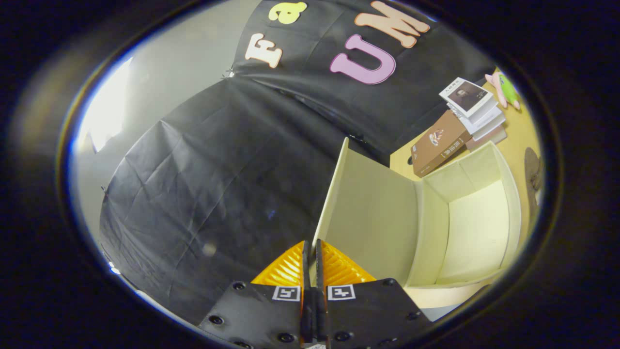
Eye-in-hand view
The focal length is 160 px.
From where the camera sits, does point column 402, row 138 lie nearer than point column 195, row 153?
no
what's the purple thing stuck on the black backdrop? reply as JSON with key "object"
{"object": "letter U"}
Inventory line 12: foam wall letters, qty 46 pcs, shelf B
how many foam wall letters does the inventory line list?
It lists 46 pcs.
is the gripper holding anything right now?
No, there's nothing visible between its fingers.
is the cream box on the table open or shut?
It's open, with its lid swung back.
